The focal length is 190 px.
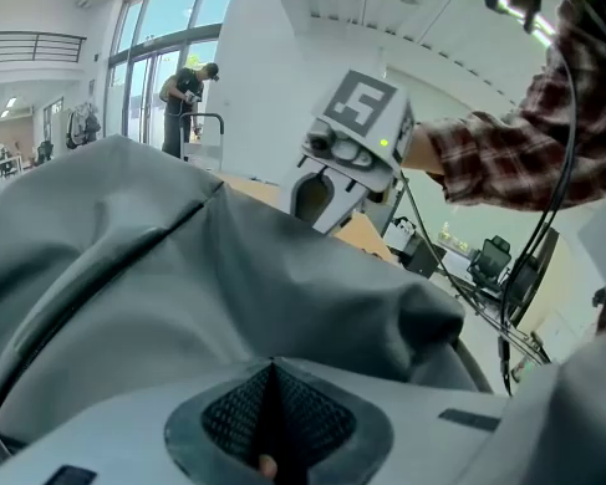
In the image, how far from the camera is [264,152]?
2.677m

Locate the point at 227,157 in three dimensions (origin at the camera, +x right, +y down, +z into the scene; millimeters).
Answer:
(-1166, -1398, 2745)

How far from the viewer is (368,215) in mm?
2305

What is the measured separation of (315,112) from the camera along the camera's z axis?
0.608 feet

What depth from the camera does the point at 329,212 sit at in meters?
0.206

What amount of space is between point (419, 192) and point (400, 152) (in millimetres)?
3142

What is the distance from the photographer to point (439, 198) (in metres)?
2.699

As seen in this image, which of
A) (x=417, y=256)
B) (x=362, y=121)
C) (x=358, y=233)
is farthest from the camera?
(x=417, y=256)

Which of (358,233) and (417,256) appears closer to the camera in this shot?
(358,233)

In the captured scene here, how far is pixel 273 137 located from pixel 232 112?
2.544 feet

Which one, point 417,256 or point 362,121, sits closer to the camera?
point 362,121

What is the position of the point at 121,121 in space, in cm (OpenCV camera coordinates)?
(-400.9, -303.8, 277.8)

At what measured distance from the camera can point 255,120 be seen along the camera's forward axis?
2.504m

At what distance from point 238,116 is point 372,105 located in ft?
10.217

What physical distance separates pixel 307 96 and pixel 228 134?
4.278 feet

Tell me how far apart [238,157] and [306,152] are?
9.759ft

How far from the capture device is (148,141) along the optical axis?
117.85 inches

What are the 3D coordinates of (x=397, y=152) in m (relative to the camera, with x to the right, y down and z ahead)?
(0.094, -0.089, 0.174)

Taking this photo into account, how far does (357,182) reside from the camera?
19.7 cm

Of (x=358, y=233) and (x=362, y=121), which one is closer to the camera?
(x=362, y=121)

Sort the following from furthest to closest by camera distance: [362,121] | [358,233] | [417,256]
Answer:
[417,256] → [358,233] → [362,121]

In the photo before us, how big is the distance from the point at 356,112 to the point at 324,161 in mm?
61

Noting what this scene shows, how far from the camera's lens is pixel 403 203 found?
282.5 centimetres
